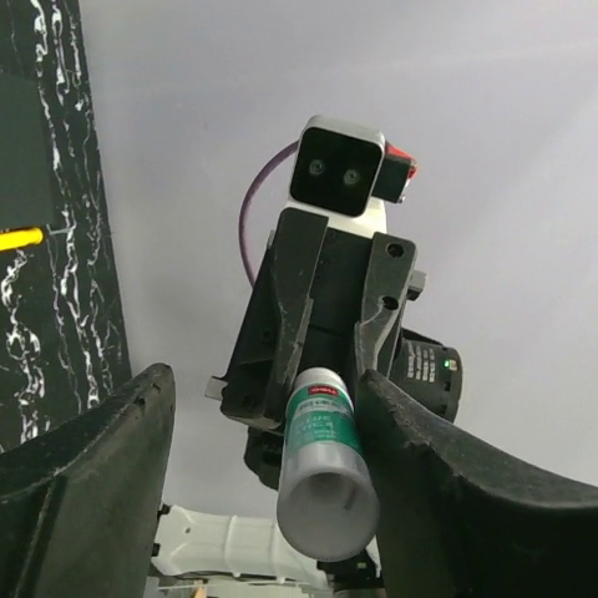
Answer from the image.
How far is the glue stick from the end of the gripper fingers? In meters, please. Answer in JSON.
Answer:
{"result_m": 0.051}
